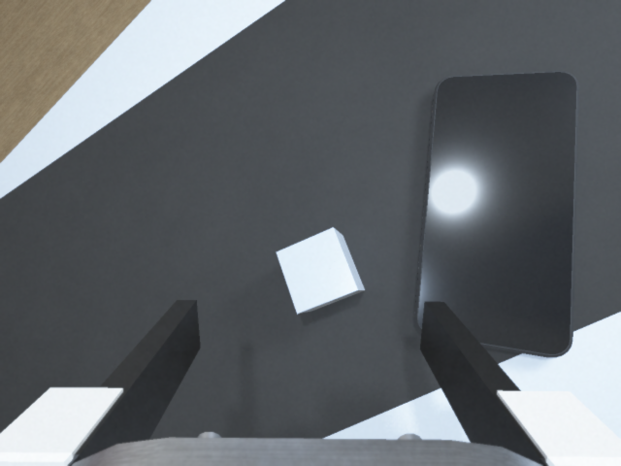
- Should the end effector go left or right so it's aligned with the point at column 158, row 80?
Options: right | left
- left
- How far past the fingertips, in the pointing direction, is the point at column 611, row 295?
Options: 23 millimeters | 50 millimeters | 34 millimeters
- 34 millimeters
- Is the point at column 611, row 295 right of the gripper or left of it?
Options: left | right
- right
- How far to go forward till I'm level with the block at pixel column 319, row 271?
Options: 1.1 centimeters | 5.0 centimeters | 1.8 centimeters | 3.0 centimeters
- 5.0 centimeters
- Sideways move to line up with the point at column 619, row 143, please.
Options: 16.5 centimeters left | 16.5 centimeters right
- 16.5 centimeters right
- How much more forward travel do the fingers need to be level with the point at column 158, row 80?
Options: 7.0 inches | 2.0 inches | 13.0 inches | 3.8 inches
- 7.0 inches
